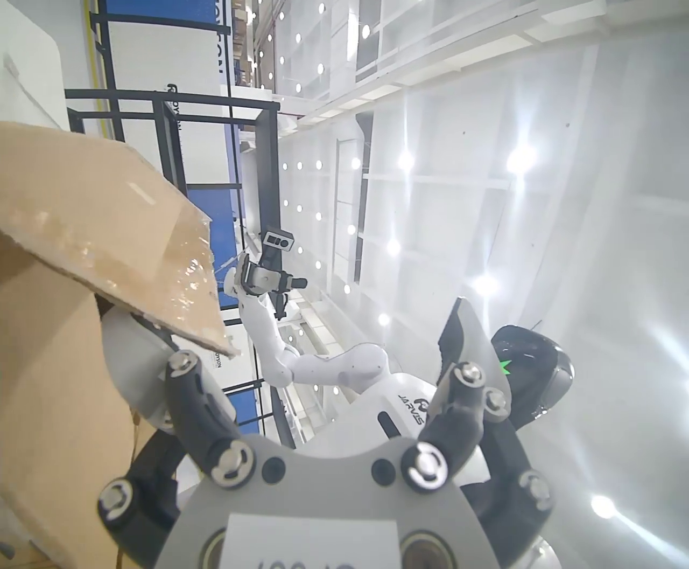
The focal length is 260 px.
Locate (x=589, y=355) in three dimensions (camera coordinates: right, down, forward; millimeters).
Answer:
(3058, 781, 2833)

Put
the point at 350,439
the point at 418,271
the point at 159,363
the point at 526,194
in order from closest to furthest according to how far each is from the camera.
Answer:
the point at 159,363, the point at 350,439, the point at 526,194, the point at 418,271

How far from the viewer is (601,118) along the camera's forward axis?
2.79 metres

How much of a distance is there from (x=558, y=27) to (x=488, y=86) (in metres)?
1.06

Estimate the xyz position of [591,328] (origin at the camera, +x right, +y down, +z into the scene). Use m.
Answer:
(3.084, 0.459, 2.842)

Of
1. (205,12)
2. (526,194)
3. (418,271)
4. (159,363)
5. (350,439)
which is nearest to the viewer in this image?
(159,363)

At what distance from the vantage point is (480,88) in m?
3.82

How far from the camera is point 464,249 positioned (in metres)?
4.39

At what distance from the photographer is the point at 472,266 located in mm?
4399

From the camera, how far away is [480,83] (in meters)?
3.81

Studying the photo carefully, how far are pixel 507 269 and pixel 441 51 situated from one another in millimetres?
3567

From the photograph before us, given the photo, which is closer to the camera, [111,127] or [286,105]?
[111,127]

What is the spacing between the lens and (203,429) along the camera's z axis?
0.07 m

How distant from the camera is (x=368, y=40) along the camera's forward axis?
4769 millimetres

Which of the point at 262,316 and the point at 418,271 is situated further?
the point at 418,271

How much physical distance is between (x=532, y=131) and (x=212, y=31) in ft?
13.41

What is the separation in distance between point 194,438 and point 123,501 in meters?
0.02

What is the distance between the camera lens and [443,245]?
4675 millimetres

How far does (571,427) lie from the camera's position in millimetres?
2933

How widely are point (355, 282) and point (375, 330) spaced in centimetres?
128.7

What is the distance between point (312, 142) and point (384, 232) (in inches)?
132.52

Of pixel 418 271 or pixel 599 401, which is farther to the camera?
pixel 418 271

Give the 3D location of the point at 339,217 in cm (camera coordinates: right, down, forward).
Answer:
(27.7, -184.7, 668.4)
